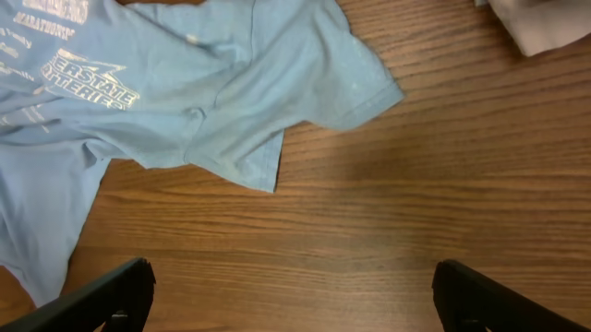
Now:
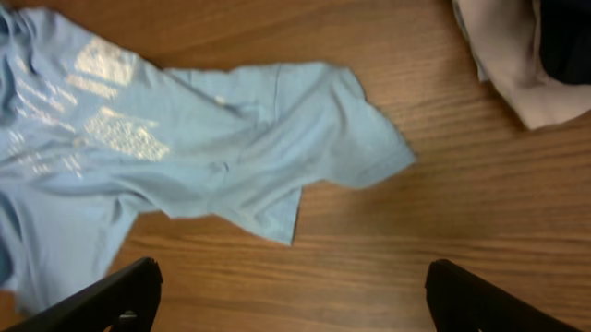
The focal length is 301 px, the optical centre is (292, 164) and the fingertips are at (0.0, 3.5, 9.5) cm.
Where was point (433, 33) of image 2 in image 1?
out of view
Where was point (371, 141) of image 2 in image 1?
[356, 78]
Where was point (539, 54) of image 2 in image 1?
out of view
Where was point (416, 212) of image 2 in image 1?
[404, 154]
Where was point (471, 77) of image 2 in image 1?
[467, 2]
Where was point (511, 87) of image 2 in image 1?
[510, 6]
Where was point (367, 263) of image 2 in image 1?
[352, 208]
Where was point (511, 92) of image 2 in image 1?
[510, 13]
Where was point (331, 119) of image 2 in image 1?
[313, 54]
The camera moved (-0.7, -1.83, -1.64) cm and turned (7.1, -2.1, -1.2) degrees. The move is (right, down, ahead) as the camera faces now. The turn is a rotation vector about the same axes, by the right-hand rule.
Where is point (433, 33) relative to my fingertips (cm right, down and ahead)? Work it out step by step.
Match in image 1: out of view, so can't triangulate
Depth by eye ~ 25.3 cm
Right of the camera ~ 12.0 cm
Down from the camera ~ -11.2 cm
Offset = (right, down, depth) - fingertips = (12.0, -11.2, 25.3) - (0.0, 3.5, 9.5) = (12.0, -14.7, 15.8) cm
Between the fingers? no
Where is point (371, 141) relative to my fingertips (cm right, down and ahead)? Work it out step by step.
Match in image 1: (356, 78)
Lens distortion: small
With the camera's turn undone = (356, 78) rotated by (-7.1, 2.1, 1.2) degrees = (367, 118)
Shift in y = 118 - 141 = -23 px
Pixels from centre = 118 - 164 = -46 px
Depth = (focal length * move down - pixels from centre * move ahead) / shift = (301 * (-1.83) - (-46) * (-1.64)) / (-23) = (-550.83 - 75.44) / (-23) = -626.27 / (-23) = 27.2 cm
Right of the camera = (x - centre x) * depth / focal length = (371 - 292) * 27.2 / 301 = 7.1 cm
Down from the camera = (y - centre y) * depth / focal length = (141 - 164) * 27.2 / 301 = -2.1 cm
Offset = (right, down, depth) - fingertips = (7.1, -2.1, 27.2) - (0.0, 3.5, 9.5) = (7.1, -5.6, 17.7) cm
Between the fingers? no
